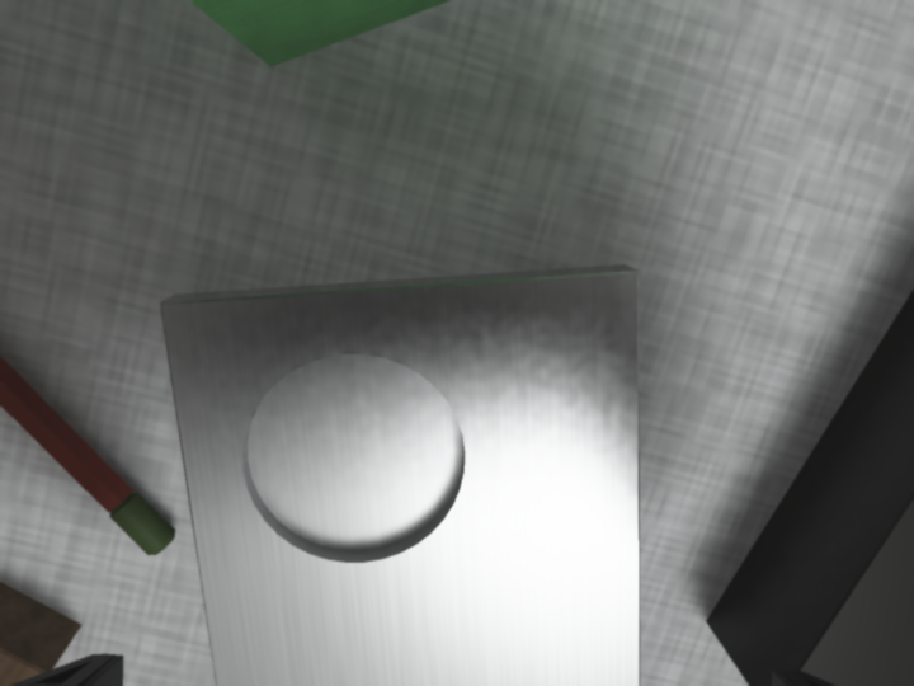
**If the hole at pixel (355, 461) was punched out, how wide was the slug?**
44 millimeters.

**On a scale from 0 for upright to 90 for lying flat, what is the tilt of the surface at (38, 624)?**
0 degrees.

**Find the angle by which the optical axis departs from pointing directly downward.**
13 degrees.

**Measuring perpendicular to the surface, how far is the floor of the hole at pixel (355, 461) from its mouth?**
5 millimeters.

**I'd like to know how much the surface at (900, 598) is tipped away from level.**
0 degrees.

